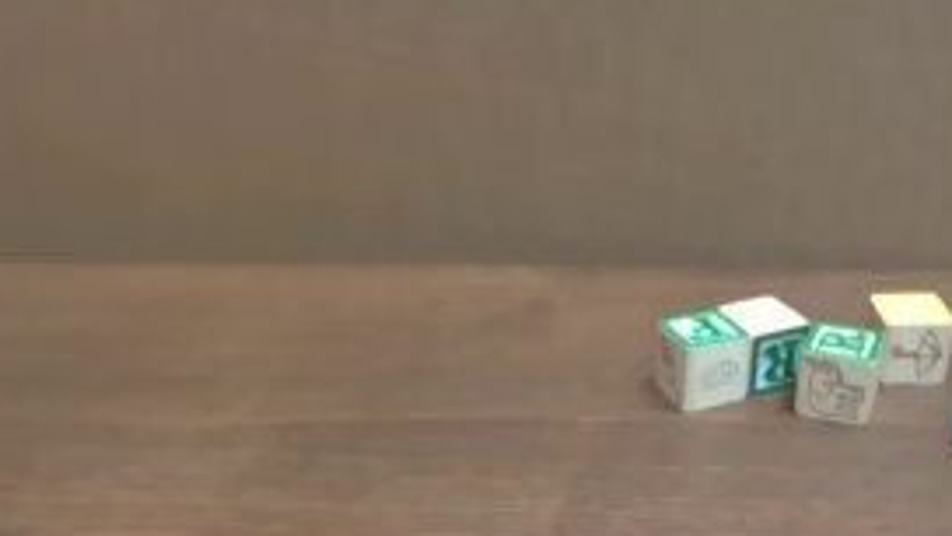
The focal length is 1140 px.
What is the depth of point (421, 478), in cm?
44.1
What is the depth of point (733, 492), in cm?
42.6
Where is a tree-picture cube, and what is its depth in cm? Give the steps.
Location: (838, 376)
Edges: (832, 418), (844, 328)
Size in the image = √((844 - 832)² + (418 - 328)²) = 91 px
Physical size ≈ 3.7 cm
Distance from the camera = focal length · physical size / size in the image = 1140 · 3.7 / 91 = 46.4 cm
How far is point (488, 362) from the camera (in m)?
0.521
